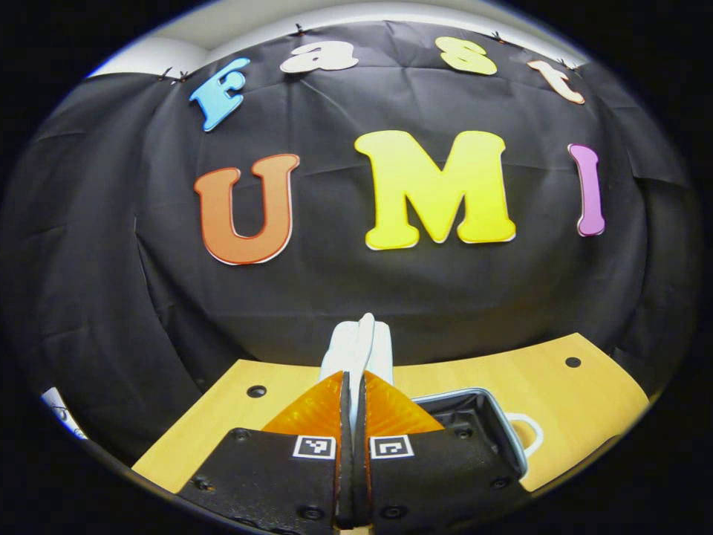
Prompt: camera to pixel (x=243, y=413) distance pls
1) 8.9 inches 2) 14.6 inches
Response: 2

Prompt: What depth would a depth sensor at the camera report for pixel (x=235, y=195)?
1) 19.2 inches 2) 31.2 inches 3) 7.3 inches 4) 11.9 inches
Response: 1

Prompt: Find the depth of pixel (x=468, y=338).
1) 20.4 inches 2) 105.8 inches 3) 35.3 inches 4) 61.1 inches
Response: 1

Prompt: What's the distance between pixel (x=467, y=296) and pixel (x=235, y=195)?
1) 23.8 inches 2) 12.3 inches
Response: 1

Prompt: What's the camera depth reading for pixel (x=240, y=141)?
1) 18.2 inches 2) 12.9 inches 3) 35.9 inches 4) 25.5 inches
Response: 1

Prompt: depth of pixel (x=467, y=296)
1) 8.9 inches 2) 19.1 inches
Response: 2

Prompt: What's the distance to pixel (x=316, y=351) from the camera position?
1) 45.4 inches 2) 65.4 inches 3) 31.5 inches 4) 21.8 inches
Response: 4

